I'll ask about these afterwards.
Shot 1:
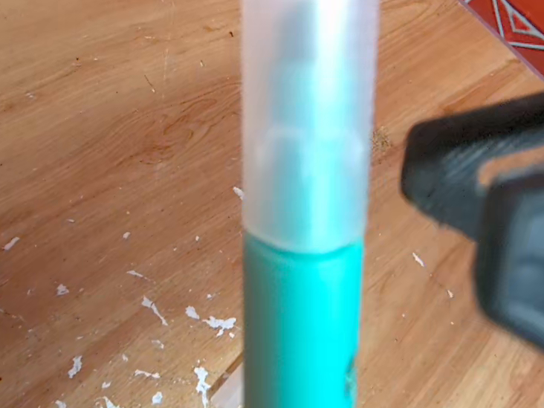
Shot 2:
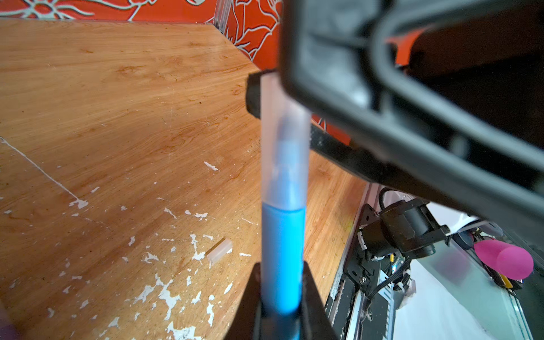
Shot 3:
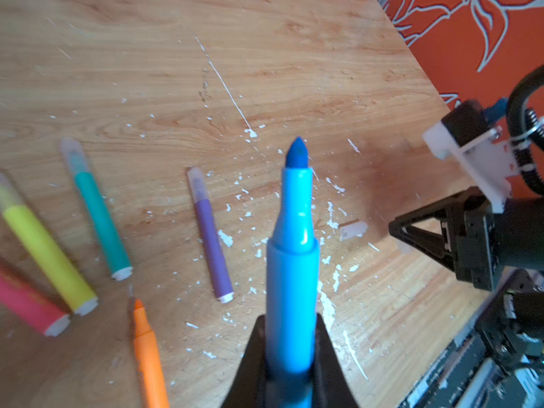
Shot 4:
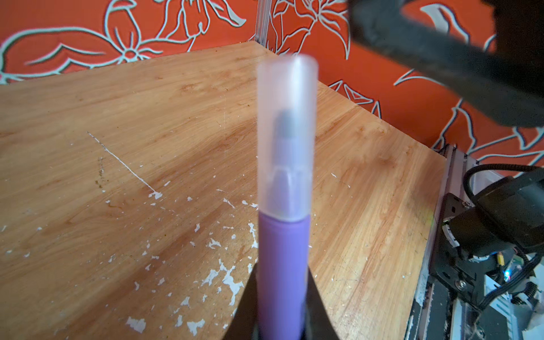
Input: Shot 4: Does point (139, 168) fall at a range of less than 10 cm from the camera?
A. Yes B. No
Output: B
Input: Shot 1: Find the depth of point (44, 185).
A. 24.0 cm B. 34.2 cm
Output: B
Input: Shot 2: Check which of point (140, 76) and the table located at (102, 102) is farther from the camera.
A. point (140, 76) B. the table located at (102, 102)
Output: A
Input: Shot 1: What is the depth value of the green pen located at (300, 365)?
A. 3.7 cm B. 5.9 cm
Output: B
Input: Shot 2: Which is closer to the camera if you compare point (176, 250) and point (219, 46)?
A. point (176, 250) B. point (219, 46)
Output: A
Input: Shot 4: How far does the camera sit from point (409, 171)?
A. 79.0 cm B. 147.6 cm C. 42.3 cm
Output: C
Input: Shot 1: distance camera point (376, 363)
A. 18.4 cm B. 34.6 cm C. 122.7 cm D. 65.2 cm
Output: B
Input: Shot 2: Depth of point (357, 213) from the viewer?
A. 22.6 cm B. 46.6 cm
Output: B
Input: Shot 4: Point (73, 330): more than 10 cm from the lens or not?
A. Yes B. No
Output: A
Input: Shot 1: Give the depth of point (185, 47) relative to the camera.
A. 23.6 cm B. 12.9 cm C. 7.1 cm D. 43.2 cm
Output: D
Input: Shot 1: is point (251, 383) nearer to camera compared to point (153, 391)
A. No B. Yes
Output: B
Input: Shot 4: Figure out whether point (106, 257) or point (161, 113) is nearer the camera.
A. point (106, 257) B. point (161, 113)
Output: A
